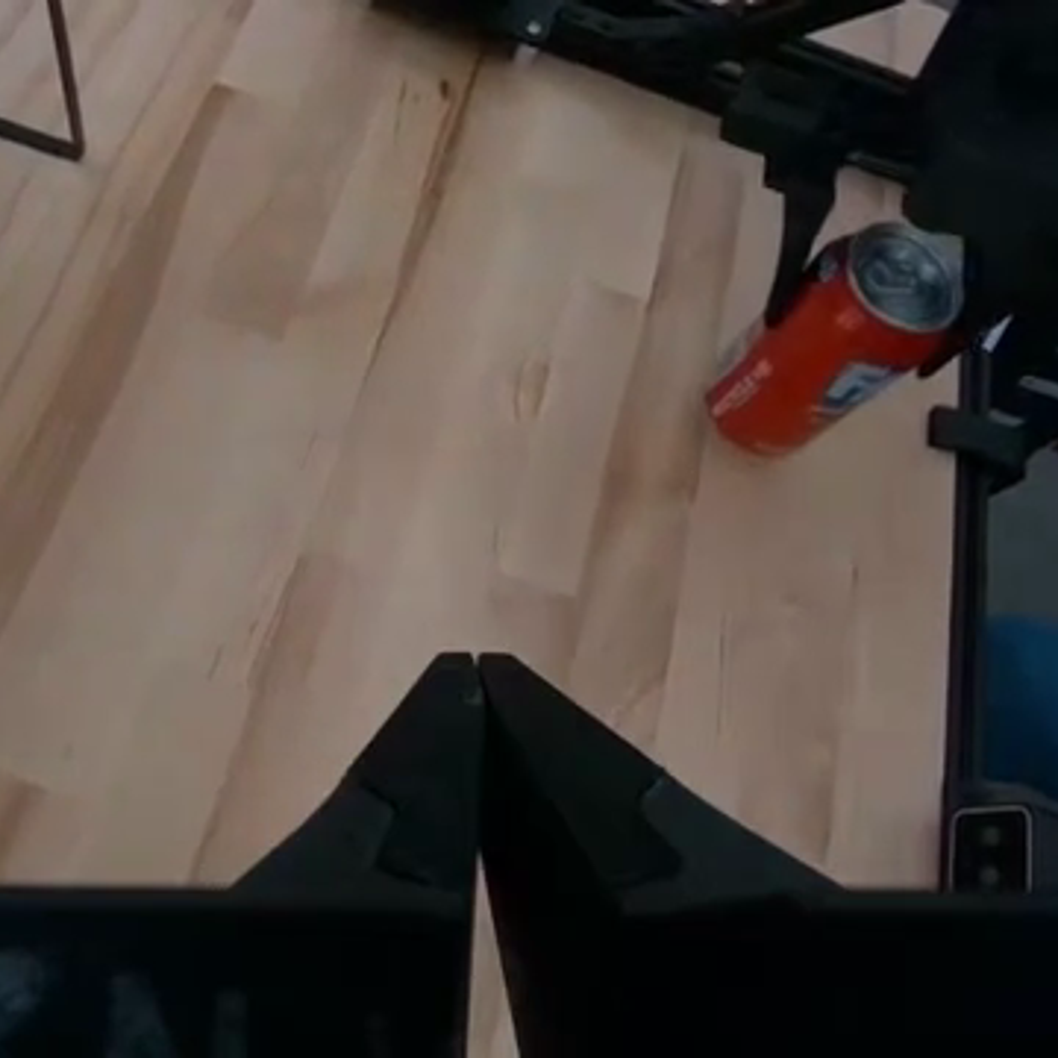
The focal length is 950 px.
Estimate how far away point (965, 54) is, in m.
0.34
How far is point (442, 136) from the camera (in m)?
0.56
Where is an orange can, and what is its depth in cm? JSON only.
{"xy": [830, 342], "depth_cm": 42.1}
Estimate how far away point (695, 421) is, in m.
0.52
